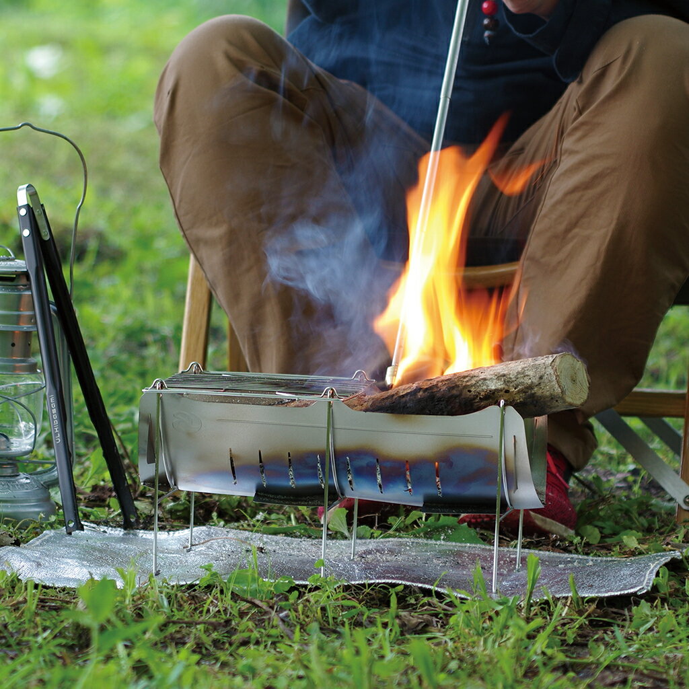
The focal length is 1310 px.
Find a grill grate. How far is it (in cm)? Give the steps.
Location: (262, 383)
Endpoints: (146, 389), (371, 385)
Size in pixels = √((371 − 146)² + (389 − 385)²) = 225 px
Real size ≈ 22.2 cm
Distance from the camera = focal length × real size / size in pixels = 1310 × 22.2 / 225 = 129.3 cm
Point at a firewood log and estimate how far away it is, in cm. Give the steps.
Location: (489, 390)
Endpoints: (346, 404), (586, 379)
Size in pixels = √((586 − 346)² + (404 − 379)²) = 241 px
Real size ≈ 22.3 cm
Distance from the camera = focal length × real size / size in pixels = 1310 × 22.3 / 241 = 121.2 cm
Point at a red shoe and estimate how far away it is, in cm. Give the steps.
Location: (544, 515)
Endpoints: (472, 527), (568, 489)
Size in pixels = √((568 − 472)² + (527 − 489)²) = 103 px
Real size ≈ 11.1 cm
Distance from the camera = focal length × real size / size in pixels = 1310 × 11.1 / 103 = 141.2 cm
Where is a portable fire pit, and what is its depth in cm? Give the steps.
Location: (332, 447)
Endpoints: (139, 424), (544, 468)
Size in pixels = √((544 − 139)² + (468 − 424)²) = 407 px
Real size ≈ 38.4 cm
Distance from the camera = focal length × real size / size in pixels = 1310 × 38.4 / 407 = 123.6 cm
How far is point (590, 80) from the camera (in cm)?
145.1
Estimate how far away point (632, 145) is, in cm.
139.2
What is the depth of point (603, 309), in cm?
141.3
